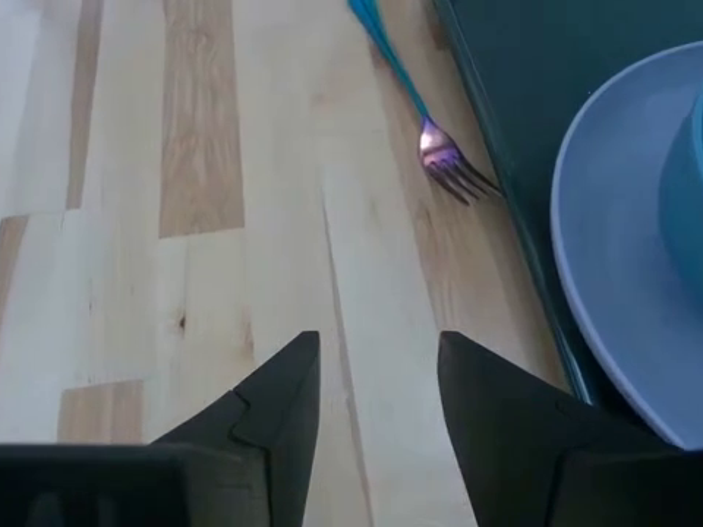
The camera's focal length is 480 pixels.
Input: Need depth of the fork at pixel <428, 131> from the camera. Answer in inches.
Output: Roughly 11.1 in
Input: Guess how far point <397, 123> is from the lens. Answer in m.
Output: Roughly 0.289 m
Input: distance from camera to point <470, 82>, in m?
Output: Roughly 0.282 m
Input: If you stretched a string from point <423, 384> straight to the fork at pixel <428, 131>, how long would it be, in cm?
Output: Roughly 15.1 cm
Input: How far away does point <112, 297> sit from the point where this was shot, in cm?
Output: Roughly 23.3 cm
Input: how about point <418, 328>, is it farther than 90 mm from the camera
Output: Yes
